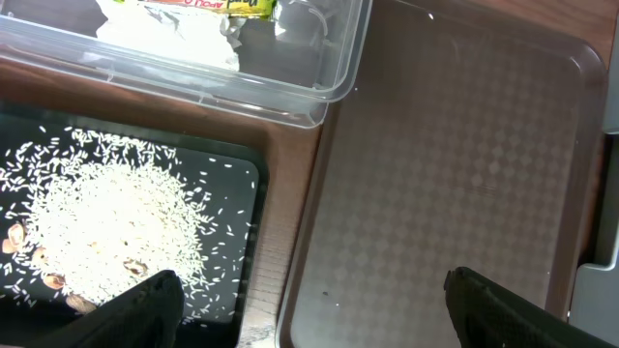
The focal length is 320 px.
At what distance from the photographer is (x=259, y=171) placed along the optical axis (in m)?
0.31

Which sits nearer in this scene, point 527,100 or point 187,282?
point 187,282

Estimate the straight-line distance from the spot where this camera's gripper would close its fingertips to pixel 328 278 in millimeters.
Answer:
231

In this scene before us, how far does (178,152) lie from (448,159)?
27.5cm

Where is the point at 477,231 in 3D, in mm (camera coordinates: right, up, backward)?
(178, -61, -336)

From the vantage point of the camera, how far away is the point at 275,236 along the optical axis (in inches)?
12.22

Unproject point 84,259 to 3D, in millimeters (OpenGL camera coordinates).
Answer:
(-209, -78, -286)

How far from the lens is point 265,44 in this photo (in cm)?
31.0

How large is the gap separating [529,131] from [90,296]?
0.48m

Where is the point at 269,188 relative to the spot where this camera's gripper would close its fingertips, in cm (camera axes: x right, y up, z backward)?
(-4.1, 2.0, -21.6)

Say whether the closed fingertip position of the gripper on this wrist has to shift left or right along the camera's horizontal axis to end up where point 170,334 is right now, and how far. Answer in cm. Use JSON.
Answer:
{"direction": "left", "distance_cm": 3.9}

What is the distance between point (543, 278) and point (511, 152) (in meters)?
0.14

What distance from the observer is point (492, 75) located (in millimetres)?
344

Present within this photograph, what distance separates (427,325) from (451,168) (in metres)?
0.17

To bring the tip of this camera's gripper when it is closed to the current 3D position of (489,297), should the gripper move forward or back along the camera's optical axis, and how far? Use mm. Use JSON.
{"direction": "back", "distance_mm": 21}

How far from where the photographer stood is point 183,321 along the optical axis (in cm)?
29.4

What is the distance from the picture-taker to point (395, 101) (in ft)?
1.08

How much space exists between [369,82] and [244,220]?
0.19 meters

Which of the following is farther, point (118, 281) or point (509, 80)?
point (509, 80)

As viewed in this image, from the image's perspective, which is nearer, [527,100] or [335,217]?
[335,217]

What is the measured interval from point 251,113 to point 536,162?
0.32 metres

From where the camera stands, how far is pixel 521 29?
13.79 inches

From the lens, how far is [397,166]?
12.86 inches

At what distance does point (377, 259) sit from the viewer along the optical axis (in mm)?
321

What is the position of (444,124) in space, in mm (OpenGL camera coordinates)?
(142, 54, -335)
